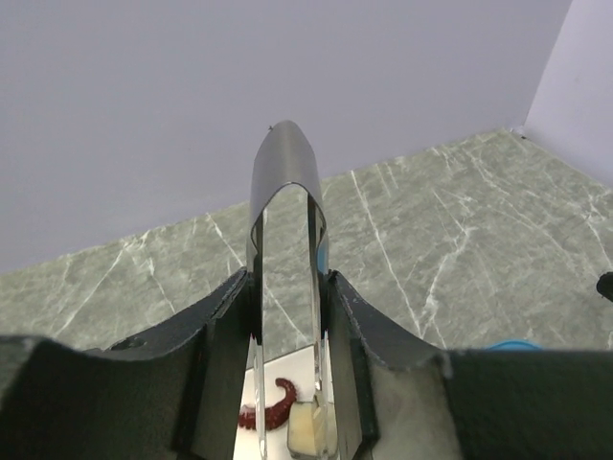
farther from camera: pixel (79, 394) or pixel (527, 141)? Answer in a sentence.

Seen from the camera, of pixel (79, 394) and pixel (527, 141) the further one is pixel (527, 141).

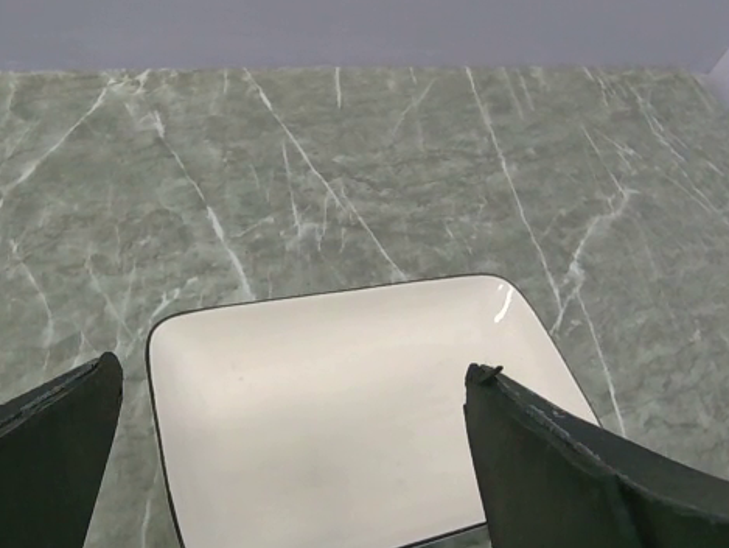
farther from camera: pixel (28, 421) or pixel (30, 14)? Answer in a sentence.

Seen from the camera, of pixel (28, 421) and pixel (30, 14) the further one is pixel (30, 14).

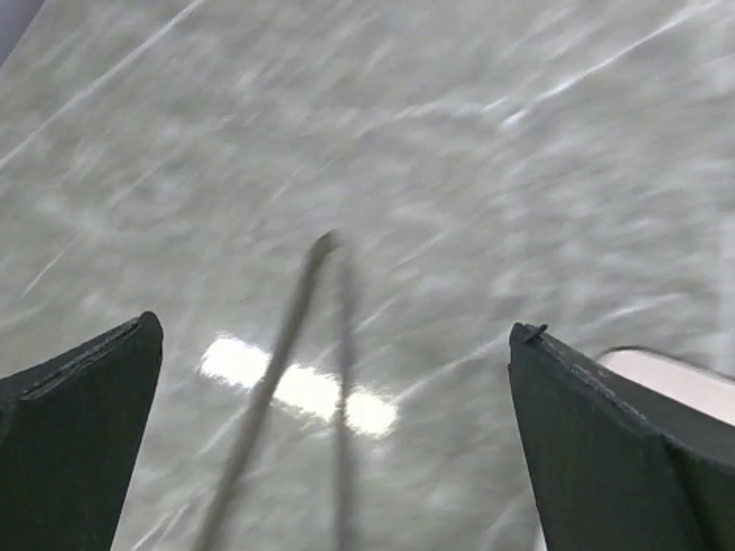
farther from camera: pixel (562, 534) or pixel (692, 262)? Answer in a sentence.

Seen from the camera, of pixel (562, 534) and pixel (692, 262) the further one is pixel (692, 262).

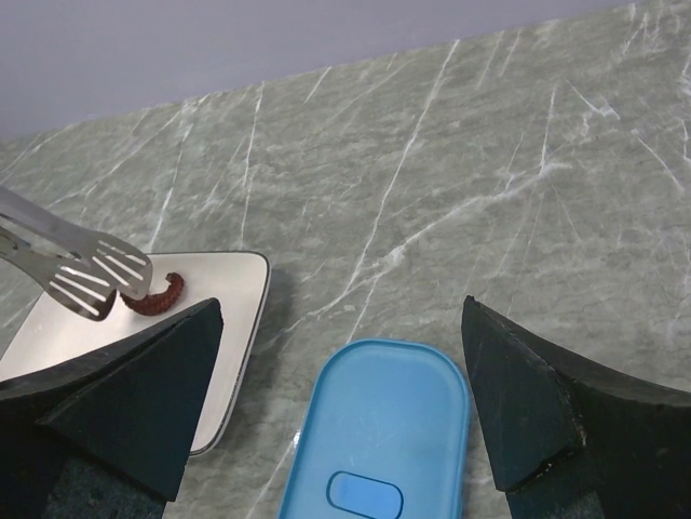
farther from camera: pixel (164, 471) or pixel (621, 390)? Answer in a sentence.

Seen from the camera, of pixel (164, 471) and pixel (621, 390) the further one is pixel (164, 471).

